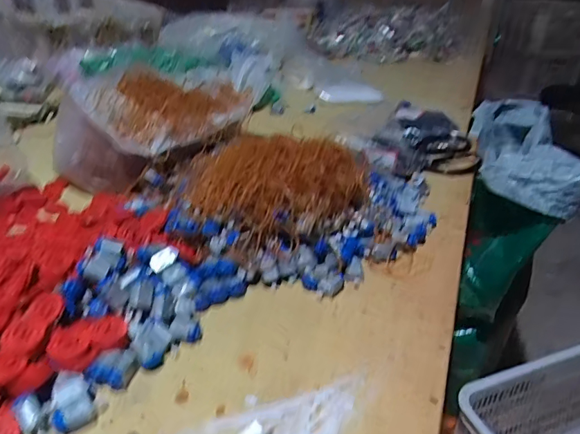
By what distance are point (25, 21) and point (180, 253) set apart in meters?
0.91

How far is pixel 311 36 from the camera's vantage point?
1614 mm

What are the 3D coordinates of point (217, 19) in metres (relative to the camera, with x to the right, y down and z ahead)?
(-0.209, -0.574, 1.352)

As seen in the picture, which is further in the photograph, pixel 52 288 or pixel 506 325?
pixel 506 325

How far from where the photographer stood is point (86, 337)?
387mm

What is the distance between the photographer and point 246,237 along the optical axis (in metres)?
0.49

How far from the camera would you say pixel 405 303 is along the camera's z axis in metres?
0.47

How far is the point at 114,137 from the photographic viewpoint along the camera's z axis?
0.60 metres

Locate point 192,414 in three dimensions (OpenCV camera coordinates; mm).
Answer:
(-75, 151, 357)

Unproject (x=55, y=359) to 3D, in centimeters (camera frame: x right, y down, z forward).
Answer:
(-18.9, 11.4, 37.6)

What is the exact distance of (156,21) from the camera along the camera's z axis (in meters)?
1.22

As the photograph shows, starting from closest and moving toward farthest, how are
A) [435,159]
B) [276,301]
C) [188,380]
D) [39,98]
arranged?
1. [188,380]
2. [276,301]
3. [435,159]
4. [39,98]

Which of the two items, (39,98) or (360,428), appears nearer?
(360,428)

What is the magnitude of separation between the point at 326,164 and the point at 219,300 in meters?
0.18

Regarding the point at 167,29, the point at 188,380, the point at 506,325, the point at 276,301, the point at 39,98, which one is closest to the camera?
the point at 188,380

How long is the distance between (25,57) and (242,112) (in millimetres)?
672

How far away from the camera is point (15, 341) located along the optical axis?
36.4cm

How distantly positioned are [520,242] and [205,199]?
1.711 ft

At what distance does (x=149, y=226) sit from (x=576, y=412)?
1.07m

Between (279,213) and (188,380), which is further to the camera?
(279,213)

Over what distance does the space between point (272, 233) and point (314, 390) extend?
171 millimetres

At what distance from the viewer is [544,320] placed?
5.394 feet

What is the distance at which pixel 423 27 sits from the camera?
156.3 centimetres
